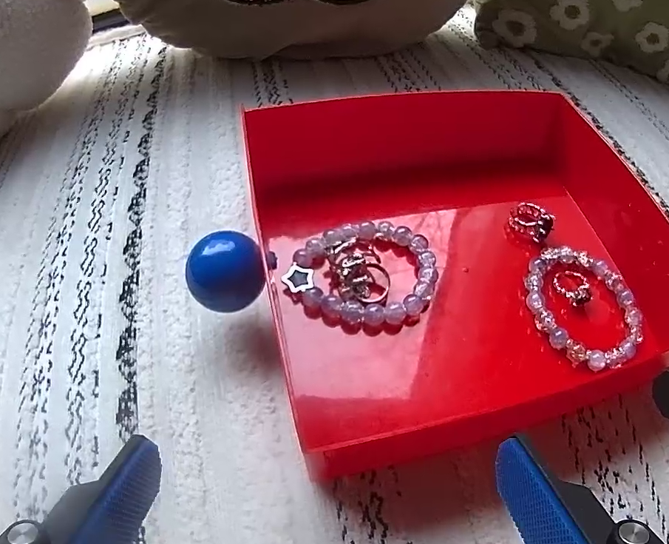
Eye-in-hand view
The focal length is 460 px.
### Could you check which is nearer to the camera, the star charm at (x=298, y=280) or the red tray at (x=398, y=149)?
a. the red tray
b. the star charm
b

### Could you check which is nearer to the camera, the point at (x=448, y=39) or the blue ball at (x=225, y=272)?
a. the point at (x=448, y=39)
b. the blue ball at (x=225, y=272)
b

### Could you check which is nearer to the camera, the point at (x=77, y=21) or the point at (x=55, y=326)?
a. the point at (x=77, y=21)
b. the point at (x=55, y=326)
b

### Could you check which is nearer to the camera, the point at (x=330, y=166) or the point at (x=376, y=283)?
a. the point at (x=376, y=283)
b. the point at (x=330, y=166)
a

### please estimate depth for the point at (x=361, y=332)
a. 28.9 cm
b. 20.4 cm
b

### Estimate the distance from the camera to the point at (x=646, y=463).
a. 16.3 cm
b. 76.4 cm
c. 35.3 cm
a

